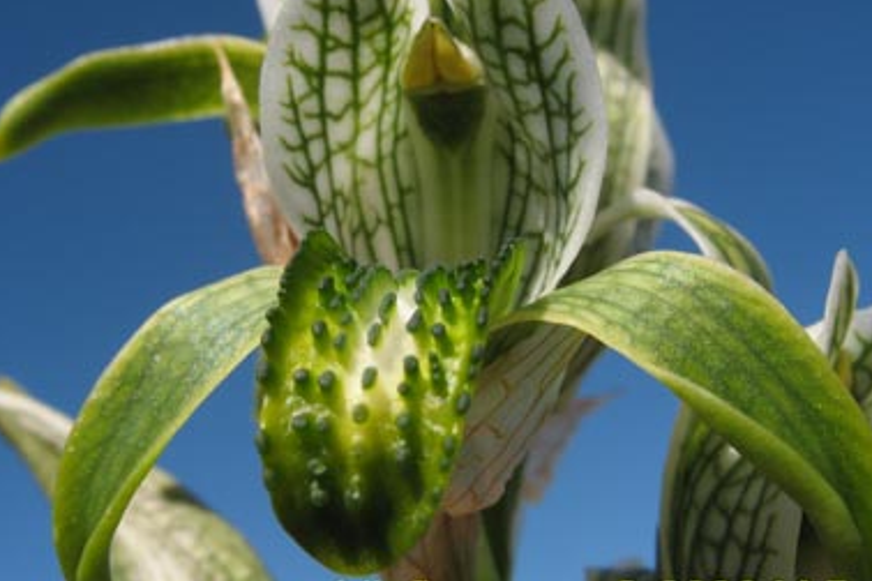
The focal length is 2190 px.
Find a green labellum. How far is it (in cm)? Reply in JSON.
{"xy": [370, 397], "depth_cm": 10.1}
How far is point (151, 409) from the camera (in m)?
0.108
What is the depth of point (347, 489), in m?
0.099
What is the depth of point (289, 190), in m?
0.121
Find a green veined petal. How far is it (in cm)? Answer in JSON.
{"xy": [531, 100], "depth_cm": 12.0}
